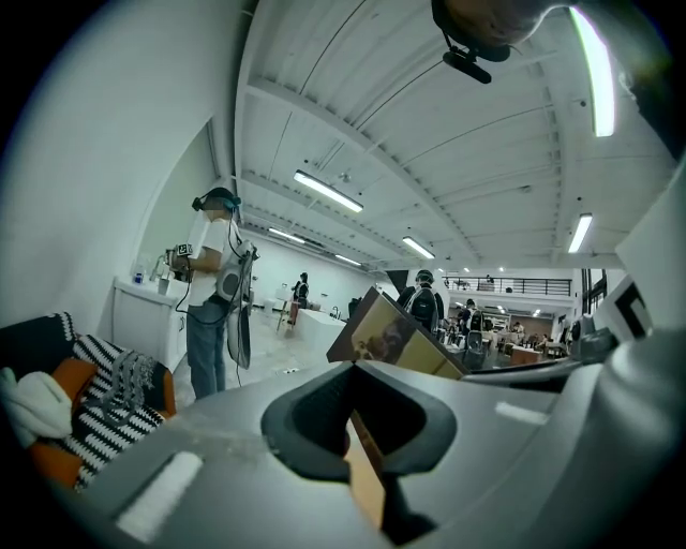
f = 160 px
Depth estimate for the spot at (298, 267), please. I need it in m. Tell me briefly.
Depth: 4.74 m.
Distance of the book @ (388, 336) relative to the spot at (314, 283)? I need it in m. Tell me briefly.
Roughly 4.77 m.
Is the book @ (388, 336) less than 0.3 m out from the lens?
Yes.
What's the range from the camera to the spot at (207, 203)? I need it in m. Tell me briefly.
About 0.73 m.
